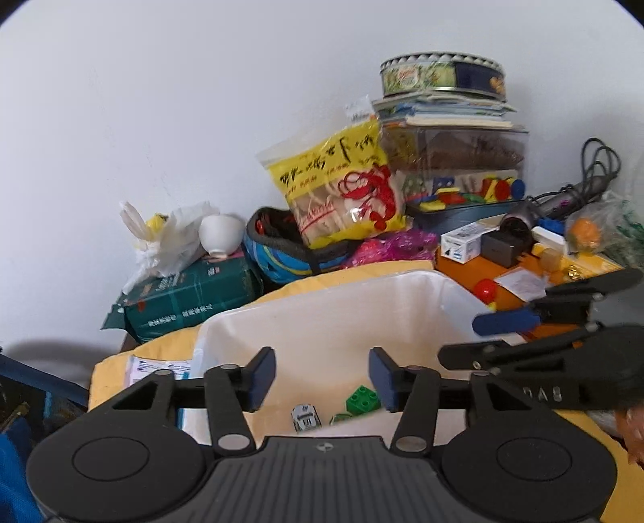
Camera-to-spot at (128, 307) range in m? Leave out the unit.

0.482

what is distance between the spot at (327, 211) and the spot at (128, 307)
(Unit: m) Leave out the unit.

0.427

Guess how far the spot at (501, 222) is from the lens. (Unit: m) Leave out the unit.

0.482

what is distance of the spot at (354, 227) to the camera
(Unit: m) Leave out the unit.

0.555

